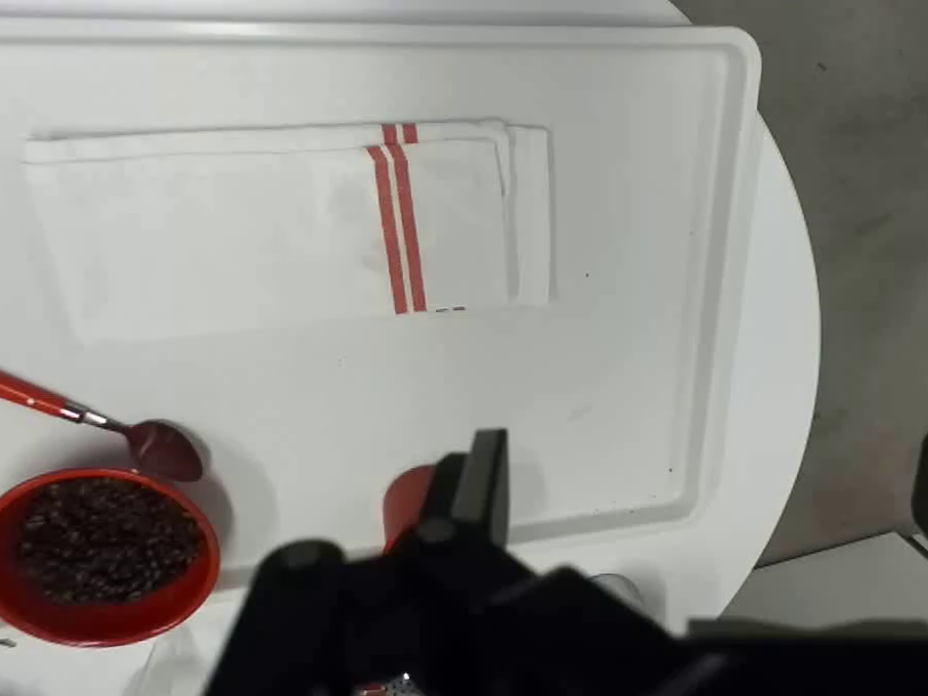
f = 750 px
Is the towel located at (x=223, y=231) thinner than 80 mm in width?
no
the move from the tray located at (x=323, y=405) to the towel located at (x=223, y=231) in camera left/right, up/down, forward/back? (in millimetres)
left 47, up 125, back 70
